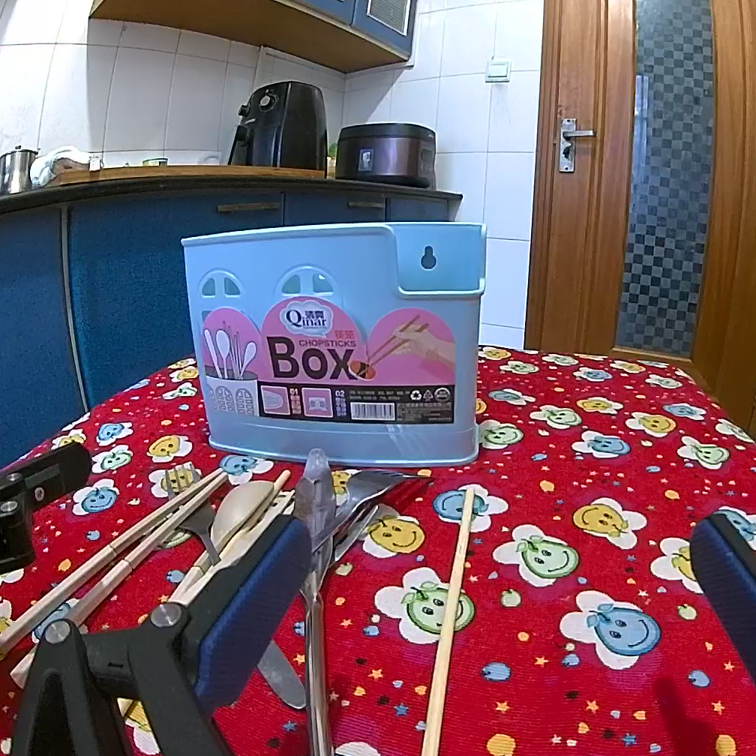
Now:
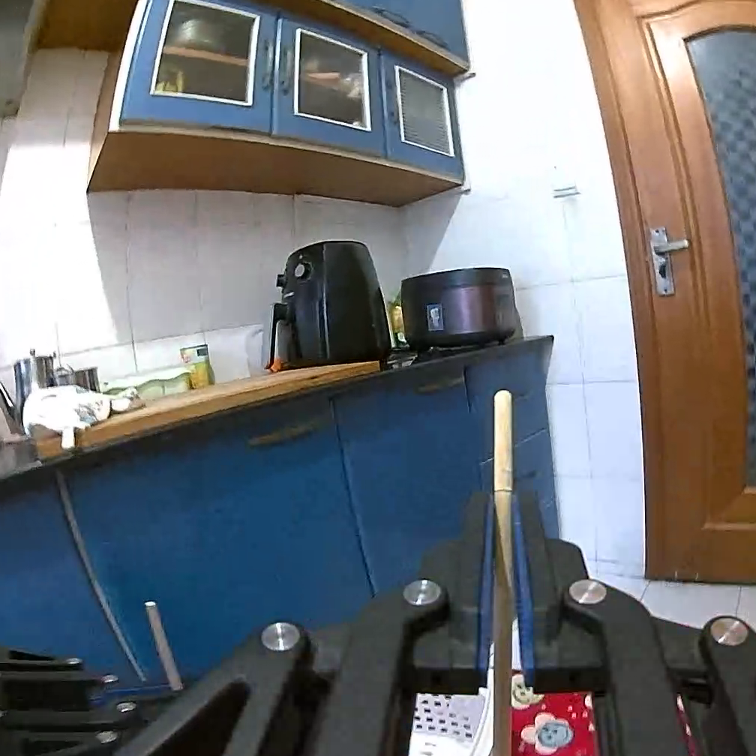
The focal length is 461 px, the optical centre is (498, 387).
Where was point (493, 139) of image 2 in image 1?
[444, 27]
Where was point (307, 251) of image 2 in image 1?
[273, 87]
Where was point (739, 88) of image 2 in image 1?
[669, 26]
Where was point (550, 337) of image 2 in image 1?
[459, 196]
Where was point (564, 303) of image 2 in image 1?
[476, 169]
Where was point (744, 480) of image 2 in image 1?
[613, 339]
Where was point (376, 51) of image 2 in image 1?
out of view
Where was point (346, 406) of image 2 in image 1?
[293, 201]
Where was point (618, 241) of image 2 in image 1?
[533, 124]
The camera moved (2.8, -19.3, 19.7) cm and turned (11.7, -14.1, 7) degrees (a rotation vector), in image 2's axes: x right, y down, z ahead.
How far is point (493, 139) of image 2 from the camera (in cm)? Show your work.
Match in image 1: (444, 27)
Lens distortion: too large to triangulate
Depth by eye ≈ 135.3 cm
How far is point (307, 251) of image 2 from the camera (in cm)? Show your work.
Match in image 1: (273, 87)
Lens distortion: too large to triangulate
Depth by eye ≈ 94.8 cm
